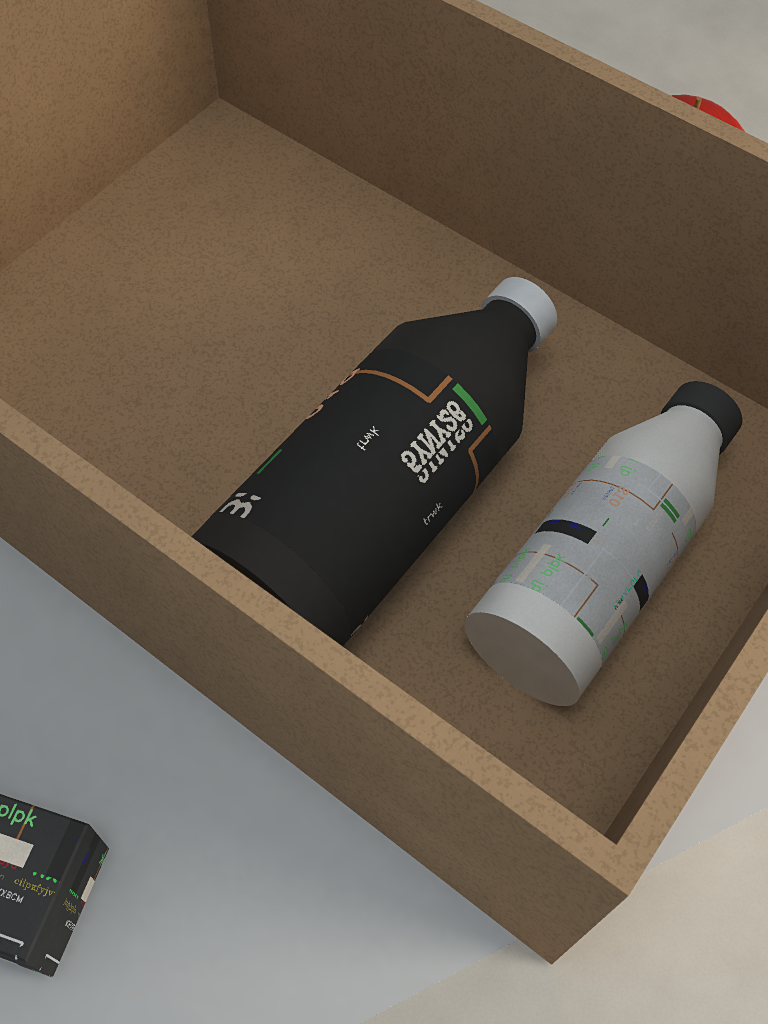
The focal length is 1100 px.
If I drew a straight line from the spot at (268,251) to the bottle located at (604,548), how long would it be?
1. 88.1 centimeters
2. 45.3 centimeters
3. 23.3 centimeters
3. 23.3 centimeters
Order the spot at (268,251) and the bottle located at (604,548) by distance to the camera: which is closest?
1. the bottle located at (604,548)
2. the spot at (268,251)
1. the bottle located at (604,548)
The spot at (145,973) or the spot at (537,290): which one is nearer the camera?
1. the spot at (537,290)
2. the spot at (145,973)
2. the spot at (145,973)
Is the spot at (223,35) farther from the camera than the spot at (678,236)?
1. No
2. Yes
2. Yes
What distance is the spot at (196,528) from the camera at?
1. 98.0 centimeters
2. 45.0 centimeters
2. 45.0 centimeters
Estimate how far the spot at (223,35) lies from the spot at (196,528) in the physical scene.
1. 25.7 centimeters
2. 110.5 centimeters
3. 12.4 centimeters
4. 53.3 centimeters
1. 25.7 centimeters
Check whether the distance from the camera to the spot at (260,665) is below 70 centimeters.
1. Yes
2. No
1. Yes
